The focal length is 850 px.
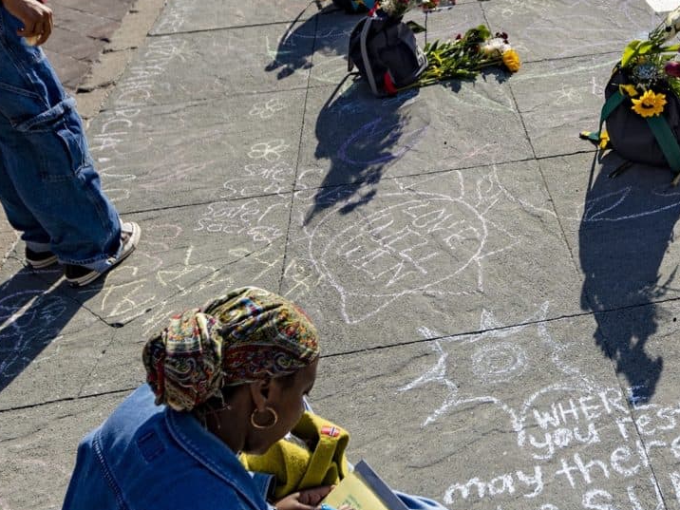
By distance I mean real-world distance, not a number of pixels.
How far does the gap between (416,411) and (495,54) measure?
2732mm

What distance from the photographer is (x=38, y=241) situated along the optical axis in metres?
3.98

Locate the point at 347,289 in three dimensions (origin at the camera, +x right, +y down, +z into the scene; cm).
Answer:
(5, 13, 354)

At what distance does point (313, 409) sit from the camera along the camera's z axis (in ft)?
10.1

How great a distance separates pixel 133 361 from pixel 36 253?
845mm

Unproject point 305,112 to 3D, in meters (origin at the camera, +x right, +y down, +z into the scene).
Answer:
(-0.17, -0.81, 4.90)

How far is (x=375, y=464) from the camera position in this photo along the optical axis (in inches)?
109

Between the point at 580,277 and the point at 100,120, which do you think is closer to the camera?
the point at 580,277

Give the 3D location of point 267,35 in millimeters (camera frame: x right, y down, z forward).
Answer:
(-464, -1521, 6004)

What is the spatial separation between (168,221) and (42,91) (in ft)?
3.06

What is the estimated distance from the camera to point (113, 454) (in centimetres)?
175

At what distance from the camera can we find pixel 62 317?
3.77m

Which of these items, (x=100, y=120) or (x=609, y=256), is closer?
(x=609, y=256)

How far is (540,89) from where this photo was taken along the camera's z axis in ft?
15.3

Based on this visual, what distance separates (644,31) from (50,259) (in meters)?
3.57

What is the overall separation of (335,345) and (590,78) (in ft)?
7.94

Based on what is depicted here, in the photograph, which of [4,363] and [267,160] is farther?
[267,160]

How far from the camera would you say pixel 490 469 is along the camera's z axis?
2675 millimetres

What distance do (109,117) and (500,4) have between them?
2657 millimetres

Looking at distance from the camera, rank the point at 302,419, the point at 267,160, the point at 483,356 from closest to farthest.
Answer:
the point at 302,419 → the point at 483,356 → the point at 267,160

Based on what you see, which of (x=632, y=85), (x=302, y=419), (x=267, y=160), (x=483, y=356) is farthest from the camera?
(x=267, y=160)

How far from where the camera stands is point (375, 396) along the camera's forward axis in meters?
3.02

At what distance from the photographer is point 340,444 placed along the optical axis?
2340mm
